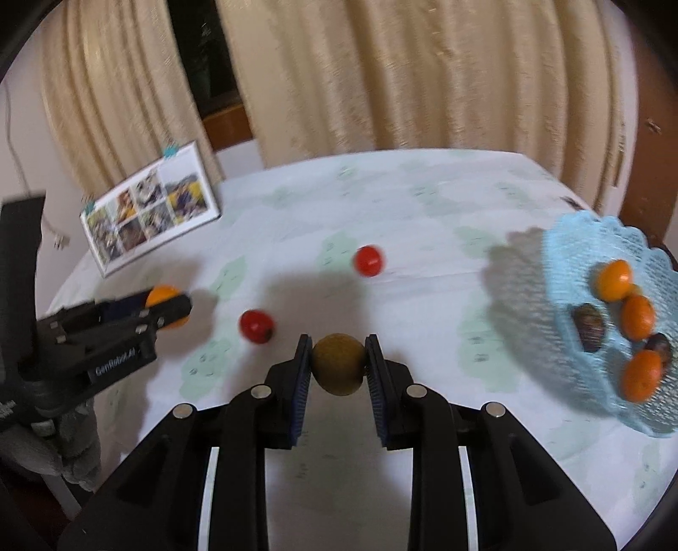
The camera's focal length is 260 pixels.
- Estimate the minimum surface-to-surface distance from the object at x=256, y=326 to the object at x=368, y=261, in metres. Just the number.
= 0.084
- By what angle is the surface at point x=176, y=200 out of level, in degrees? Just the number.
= 72
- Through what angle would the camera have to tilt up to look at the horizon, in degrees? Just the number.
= 43
